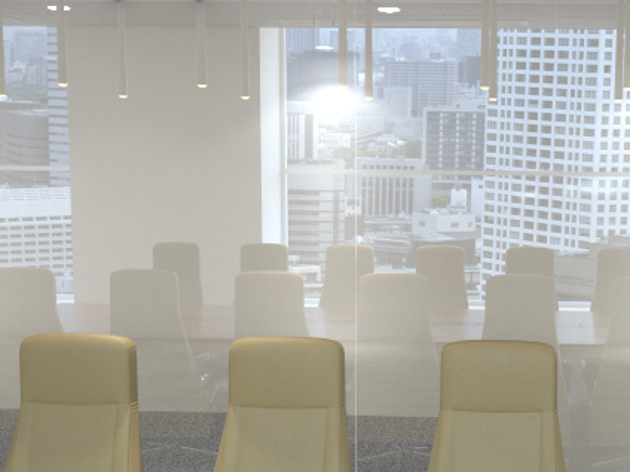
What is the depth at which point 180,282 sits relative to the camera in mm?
6830

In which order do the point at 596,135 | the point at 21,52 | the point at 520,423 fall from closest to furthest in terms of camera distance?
the point at 520,423 → the point at 596,135 → the point at 21,52

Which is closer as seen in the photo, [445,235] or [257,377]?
[257,377]

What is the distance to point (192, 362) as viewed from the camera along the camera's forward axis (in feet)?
22.4

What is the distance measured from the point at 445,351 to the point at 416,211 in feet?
6.04

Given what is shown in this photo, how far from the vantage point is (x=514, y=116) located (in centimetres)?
650

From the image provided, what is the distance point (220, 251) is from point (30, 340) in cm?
180

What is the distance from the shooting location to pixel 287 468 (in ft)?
16.0

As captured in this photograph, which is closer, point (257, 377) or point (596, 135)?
point (257, 377)

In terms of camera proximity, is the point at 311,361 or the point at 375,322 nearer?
the point at 311,361

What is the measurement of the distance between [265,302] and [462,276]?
1011 mm

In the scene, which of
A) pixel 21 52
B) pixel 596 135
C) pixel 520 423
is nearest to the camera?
pixel 520 423

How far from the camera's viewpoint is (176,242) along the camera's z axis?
22.4 feet

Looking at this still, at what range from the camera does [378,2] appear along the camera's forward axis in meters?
6.59

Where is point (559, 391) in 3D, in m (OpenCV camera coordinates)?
(1.22, 0.78, 6.51)

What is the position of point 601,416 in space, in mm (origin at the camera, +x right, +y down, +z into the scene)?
(1434, 903, 6481)

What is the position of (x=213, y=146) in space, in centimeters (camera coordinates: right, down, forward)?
(-50, -44, 677)

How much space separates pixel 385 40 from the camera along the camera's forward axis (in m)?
6.59

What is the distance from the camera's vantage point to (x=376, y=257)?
6648 mm

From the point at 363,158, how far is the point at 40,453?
2.35 m

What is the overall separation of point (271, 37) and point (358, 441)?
2.06 m

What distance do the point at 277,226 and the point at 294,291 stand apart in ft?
1.11

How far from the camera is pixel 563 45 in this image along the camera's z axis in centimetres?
644
